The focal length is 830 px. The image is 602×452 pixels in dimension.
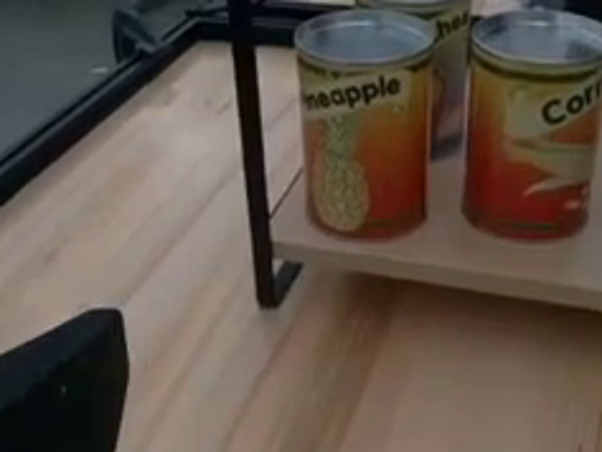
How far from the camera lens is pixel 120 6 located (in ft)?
11.346

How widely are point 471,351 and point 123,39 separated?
0.489m

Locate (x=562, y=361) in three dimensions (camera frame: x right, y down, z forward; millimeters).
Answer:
(132, 68, 406)

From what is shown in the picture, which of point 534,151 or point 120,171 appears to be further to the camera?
point 120,171

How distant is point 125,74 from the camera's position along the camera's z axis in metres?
0.698

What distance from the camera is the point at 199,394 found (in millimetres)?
402

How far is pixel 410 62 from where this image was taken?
0.374 m

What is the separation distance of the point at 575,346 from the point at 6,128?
239.4 cm

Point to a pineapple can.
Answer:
(369, 120)

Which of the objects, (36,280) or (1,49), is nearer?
(36,280)

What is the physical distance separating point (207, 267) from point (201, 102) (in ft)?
0.759

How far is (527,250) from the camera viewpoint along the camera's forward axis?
0.411m

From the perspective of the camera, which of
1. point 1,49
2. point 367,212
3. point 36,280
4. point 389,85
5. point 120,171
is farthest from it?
point 1,49

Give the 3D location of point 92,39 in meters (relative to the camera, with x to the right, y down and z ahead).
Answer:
(-0.776, -0.701, 3.134)

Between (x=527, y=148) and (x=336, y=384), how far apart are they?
147 mm

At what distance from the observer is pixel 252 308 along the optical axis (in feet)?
1.493

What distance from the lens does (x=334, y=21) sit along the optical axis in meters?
0.412

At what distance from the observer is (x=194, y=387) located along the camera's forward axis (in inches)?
16.04

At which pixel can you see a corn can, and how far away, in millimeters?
(537, 120), 377 millimeters
